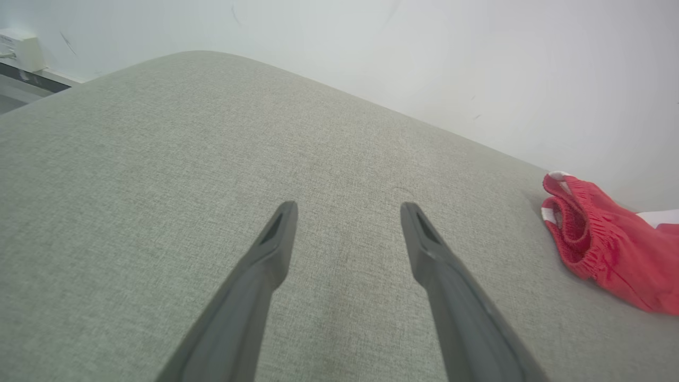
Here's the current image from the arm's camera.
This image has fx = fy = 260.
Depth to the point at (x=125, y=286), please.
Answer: ~13.7 cm
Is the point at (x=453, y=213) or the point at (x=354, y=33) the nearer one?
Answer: The point at (x=453, y=213)
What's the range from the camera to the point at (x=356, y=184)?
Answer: ~23.4 cm
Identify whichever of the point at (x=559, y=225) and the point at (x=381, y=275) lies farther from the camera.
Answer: The point at (x=559, y=225)
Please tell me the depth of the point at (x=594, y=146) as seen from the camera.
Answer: ~58.9 cm
